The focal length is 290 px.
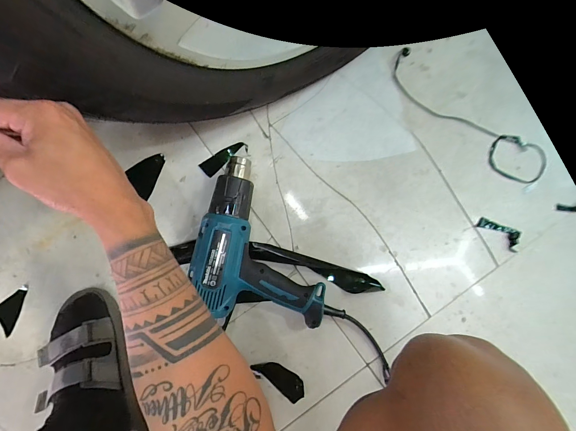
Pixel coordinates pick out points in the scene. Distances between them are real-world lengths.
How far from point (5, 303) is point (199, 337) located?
470 millimetres

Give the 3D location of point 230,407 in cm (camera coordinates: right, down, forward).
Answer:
(-4.1, 13.9, 21.1)

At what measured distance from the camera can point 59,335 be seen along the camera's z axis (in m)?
0.431

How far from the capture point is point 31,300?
0.474m

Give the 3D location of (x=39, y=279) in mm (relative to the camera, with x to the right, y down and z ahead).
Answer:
(-404, 104, 475)

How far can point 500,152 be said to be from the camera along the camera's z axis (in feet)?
1.497

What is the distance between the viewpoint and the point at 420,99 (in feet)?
1.550

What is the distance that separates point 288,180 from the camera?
47.6 cm

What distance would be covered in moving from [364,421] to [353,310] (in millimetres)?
255

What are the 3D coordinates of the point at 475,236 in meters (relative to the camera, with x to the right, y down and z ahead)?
(0.286, 0.032, 0.447)

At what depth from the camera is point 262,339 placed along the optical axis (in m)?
0.461

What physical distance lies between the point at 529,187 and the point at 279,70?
414mm

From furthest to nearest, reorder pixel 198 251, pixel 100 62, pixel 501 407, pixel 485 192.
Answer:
pixel 485 192
pixel 198 251
pixel 100 62
pixel 501 407

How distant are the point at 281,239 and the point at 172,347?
274 millimetres

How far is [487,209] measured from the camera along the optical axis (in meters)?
0.457

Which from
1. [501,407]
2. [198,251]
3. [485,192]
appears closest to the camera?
[501,407]

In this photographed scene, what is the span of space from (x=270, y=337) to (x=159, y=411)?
26.8cm

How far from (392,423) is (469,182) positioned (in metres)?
0.400

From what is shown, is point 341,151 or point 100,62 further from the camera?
point 341,151

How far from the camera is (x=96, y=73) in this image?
227 mm

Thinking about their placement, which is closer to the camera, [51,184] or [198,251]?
[51,184]

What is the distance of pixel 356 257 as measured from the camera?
46.1 centimetres

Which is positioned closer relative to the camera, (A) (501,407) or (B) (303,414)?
(A) (501,407)
